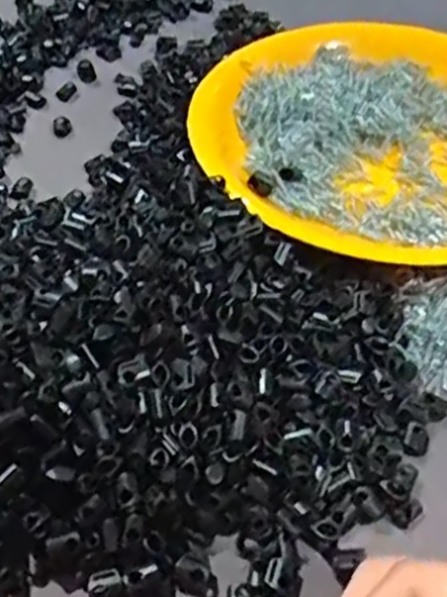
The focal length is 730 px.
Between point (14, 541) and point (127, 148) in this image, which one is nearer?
point (14, 541)

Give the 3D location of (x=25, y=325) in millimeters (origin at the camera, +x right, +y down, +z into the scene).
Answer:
(-90, 12, 328)

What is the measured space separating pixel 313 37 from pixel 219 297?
269mm

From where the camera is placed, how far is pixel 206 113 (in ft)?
1.537

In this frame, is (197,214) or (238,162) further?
(238,162)

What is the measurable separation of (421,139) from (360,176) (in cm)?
6.0

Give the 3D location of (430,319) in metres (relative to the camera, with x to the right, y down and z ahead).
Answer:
(0.107, 0.011, 0.383)

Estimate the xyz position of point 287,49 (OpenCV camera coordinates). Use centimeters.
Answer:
(4.7, -18.3, 53.7)

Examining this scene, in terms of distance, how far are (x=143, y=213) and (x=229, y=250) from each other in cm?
5.4

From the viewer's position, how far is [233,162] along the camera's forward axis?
0.461 metres

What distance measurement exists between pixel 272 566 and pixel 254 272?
0.148 meters

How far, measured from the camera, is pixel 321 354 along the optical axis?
0.358m

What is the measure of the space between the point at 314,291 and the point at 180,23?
34.6 centimetres

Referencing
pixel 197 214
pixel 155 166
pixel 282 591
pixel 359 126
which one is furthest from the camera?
pixel 359 126

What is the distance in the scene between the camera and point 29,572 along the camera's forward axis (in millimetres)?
302

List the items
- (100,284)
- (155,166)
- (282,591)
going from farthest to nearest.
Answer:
1. (155,166)
2. (100,284)
3. (282,591)

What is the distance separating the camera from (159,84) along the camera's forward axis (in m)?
0.536

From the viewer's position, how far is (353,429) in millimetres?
339

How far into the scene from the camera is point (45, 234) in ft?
1.263

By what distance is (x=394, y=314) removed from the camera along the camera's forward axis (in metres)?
0.392

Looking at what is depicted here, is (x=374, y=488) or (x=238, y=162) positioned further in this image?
(x=238, y=162)

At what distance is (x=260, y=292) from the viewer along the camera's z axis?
0.375m

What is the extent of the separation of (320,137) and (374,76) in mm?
84
